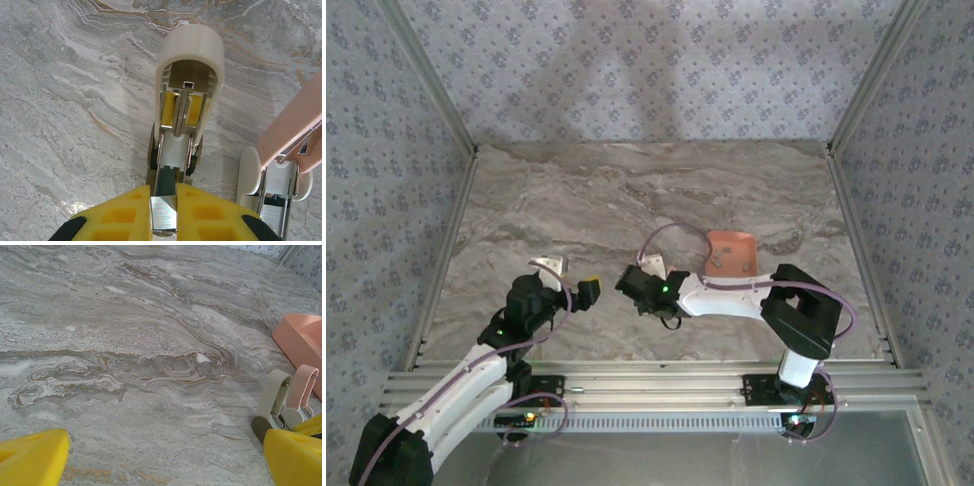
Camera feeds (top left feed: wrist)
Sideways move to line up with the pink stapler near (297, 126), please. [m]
0.049 metres to the right

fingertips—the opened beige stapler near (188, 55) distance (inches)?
~2.6 inches

